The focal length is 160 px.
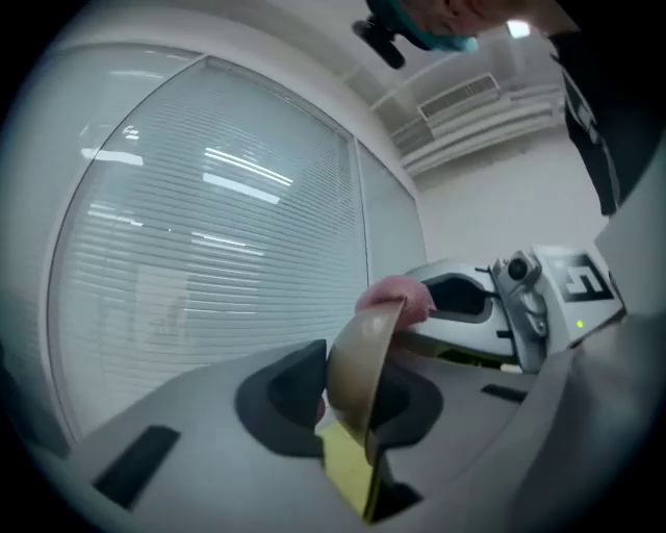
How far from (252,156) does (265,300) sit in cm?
48.9

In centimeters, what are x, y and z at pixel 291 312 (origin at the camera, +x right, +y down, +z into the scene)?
(-13.1, 14.9, 46.5)

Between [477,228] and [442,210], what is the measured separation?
0.41m

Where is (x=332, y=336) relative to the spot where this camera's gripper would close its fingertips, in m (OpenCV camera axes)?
(-0.014, 0.214, 0.441)

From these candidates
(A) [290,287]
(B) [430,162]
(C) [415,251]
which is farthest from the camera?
(B) [430,162]

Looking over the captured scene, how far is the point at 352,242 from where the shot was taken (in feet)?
2.35

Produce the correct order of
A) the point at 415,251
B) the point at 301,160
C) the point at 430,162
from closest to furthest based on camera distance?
the point at 301,160
the point at 415,251
the point at 430,162

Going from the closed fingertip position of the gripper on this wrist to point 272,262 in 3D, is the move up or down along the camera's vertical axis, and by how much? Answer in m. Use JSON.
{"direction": "up", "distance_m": 0.059}

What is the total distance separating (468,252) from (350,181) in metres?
1.30

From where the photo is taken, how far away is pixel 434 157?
1359 mm

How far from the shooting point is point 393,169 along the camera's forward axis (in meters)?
1.32

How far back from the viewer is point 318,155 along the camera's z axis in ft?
2.24

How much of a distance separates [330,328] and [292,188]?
538mm

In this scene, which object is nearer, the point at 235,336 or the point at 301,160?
the point at 235,336

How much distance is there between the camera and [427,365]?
0.207 feet

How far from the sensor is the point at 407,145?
1638 millimetres

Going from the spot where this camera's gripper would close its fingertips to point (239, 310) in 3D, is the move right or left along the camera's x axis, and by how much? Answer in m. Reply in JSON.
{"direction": "left", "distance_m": 0.255}

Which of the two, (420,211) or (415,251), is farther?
(420,211)

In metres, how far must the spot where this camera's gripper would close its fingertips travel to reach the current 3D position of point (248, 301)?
0.37

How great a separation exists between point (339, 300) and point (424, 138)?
2216 millimetres

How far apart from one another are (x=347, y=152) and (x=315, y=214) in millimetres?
593

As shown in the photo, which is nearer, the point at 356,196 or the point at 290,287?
the point at 290,287

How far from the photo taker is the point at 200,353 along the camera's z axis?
0.916 ft

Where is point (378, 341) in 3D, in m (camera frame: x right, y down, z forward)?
(0.025, 0.044, 0.082)

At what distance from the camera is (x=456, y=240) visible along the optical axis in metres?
1.32

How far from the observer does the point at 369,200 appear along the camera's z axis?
0.89 metres

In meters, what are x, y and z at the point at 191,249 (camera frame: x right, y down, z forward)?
(-0.349, -0.038, 0.307)
